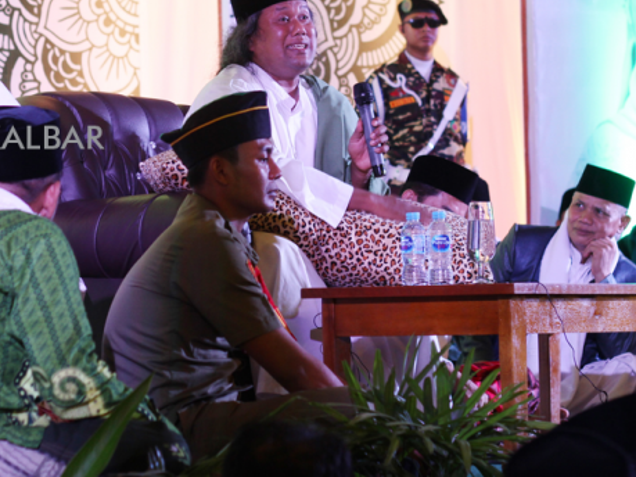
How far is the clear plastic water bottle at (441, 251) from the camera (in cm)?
558.2
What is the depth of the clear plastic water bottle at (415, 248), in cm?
566.4
